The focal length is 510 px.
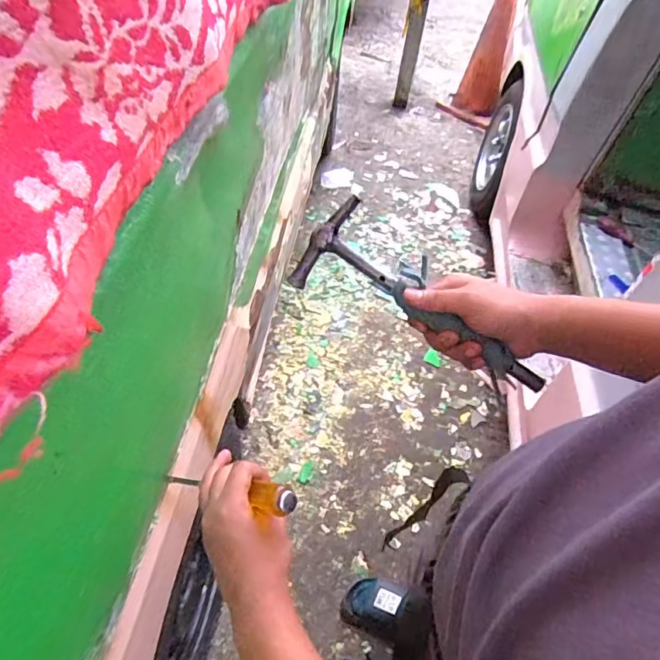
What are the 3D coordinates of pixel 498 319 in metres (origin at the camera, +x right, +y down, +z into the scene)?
(0.145, -0.009, 0.439)

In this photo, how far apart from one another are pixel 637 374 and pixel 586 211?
3.728 feet

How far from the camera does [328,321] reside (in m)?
1.656

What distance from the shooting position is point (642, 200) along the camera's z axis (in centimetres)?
139.0

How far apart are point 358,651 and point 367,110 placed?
85.55 inches

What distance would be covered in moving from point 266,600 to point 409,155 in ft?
6.984

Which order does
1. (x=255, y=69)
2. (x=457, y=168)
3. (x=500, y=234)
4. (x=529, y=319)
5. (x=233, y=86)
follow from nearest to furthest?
(x=529, y=319) → (x=233, y=86) → (x=255, y=69) → (x=500, y=234) → (x=457, y=168)

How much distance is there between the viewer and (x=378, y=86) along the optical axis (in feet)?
8.369

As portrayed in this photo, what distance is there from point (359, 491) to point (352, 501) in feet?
0.111

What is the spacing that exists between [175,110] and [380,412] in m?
1.176

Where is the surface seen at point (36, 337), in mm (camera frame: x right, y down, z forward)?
(-147, 4, 255)

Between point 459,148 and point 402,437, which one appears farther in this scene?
point 459,148

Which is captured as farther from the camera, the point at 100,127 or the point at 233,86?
the point at 233,86

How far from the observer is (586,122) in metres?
1.321

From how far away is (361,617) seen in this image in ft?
3.794

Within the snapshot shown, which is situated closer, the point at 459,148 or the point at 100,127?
the point at 100,127

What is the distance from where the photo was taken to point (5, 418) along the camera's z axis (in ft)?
0.824

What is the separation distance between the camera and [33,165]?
284 mm

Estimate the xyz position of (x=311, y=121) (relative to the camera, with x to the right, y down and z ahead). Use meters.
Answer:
(-0.050, -0.555, 1.353)

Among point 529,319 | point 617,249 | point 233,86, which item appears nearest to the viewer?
point 529,319

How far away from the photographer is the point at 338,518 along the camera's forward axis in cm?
129.1

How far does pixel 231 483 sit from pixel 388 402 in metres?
1.107

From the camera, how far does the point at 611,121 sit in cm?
132.2
